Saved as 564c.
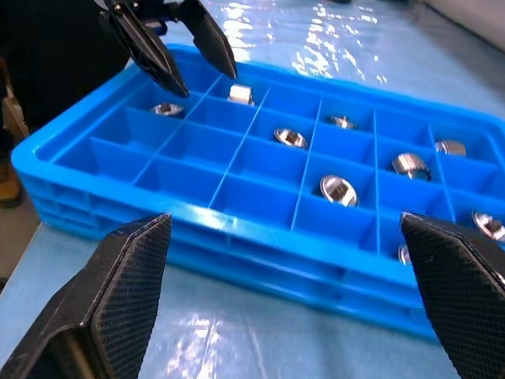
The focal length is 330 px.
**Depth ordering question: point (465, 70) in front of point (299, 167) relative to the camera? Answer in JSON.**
{"estimate": false}

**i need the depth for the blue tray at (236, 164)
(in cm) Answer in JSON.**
{"estimate_cm": 24.7}

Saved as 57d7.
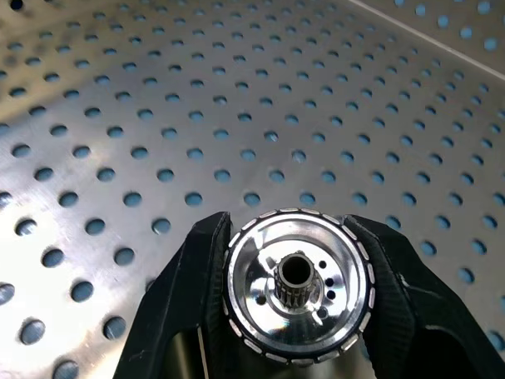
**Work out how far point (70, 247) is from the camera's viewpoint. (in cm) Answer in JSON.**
{"estimate_cm": 11.0}

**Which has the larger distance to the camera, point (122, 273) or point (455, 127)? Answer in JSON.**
{"estimate": "point (455, 127)"}

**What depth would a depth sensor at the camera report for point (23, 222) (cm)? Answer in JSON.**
{"estimate_cm": 11.3}

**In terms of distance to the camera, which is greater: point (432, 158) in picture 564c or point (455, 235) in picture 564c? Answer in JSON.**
{"estimate": "point (432, 158) in picture 564c"}

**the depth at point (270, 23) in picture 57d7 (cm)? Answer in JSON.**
{"estimate_cm": 19.8}

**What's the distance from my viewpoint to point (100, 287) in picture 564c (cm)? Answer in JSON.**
{"estimate_cm": 6.2}

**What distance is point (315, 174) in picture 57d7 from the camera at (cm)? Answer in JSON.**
{"estimate_cm": 13.9}

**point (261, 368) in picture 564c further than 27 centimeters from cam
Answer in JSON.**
{"estimate": false}

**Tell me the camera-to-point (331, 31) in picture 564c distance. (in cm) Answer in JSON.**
{"estimate_cm": 61.1}

